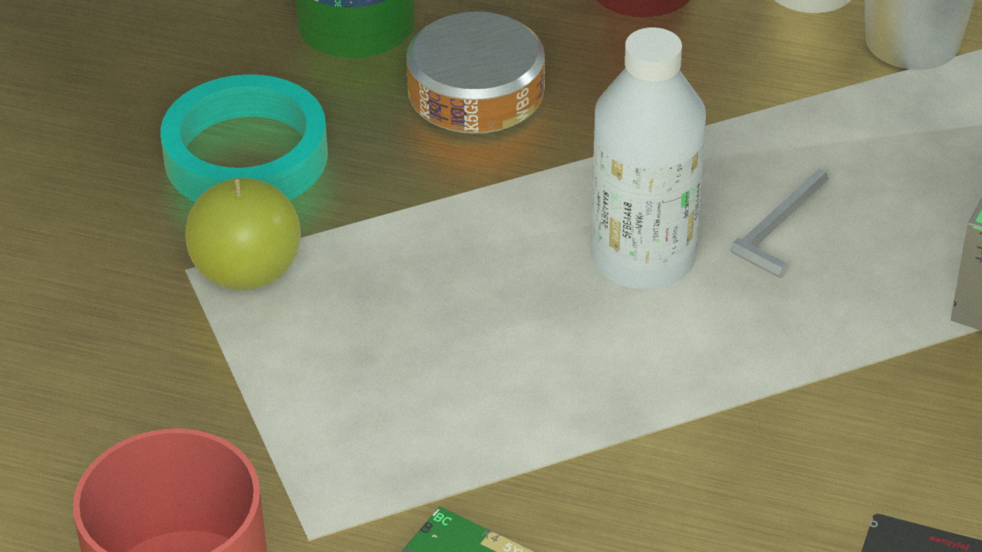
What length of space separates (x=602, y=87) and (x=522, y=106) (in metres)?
0.07

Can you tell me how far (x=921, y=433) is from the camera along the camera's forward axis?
4.105 feet

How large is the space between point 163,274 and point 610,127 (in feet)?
0.91

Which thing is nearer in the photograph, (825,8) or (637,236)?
(637,236)

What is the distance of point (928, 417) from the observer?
49.59 inches

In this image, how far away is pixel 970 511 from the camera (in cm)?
121.1

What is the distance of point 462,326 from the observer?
131.1 centimetres

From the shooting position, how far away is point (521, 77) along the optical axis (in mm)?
1418

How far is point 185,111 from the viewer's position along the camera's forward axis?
55.68 inches

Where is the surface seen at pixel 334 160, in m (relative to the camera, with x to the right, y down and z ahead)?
(-0.095, -0.070, 1.417)

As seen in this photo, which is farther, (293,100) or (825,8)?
(825,8)

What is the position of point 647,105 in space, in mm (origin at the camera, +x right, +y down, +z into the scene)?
(83, -91, 1253)

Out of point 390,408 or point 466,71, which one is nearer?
point 390,408

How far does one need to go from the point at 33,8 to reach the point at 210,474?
1.577ft

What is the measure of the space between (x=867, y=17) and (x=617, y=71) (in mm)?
160

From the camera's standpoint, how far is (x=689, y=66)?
147.9 cm

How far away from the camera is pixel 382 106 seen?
1.45 m

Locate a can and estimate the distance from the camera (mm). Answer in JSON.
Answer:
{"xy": [476, 72], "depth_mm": 1421}
